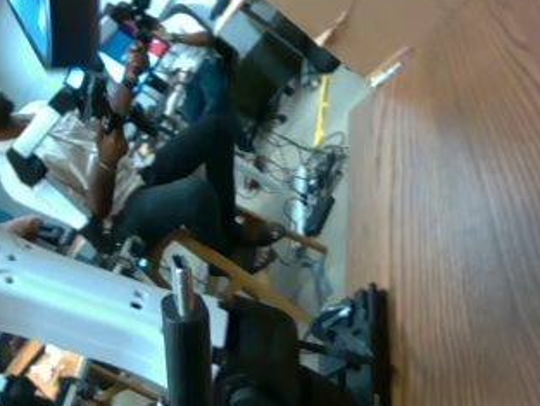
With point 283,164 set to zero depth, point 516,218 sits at -275.4 centimetres.
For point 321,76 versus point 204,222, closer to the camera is point 204,222.
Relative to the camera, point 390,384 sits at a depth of 50.2 centimetres.
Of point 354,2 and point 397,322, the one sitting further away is point 354,2.
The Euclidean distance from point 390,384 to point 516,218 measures 17.8 centimetres.
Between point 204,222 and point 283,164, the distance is 130.9 centimetres.
